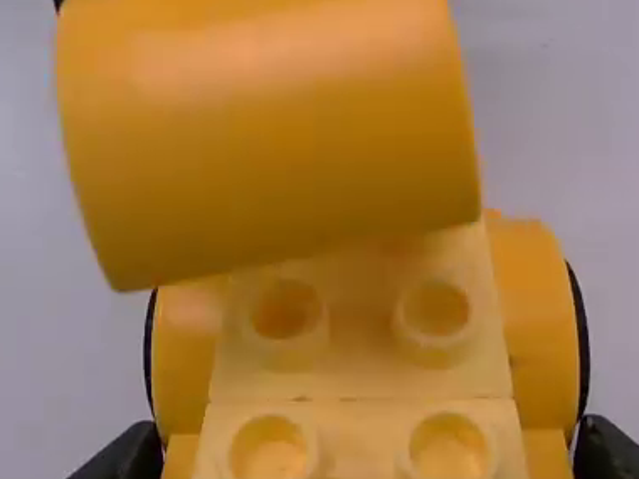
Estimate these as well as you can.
**distance camera the curved block located at (269, 116)
In centimetres, please. Digits only.**
5.4

**how far apart the spot at pixel (0, 219) and the curved block located at (269, 116)
In centimetres, please. Digits only.**
12.9

**Give the depth of the spot at pixel (623, 422) relative to the camera. In centimetres, please. Digits only.**
10.5

**Looking at this photo, is the spot at pixel (214, 449) farther from the camera than the spot at pixel (510, 116)? (yes/no)**
no

**How far into the scene is the spot at pixel (601, 431), counting from the camera (centimetres)? Digits only.**
7.9

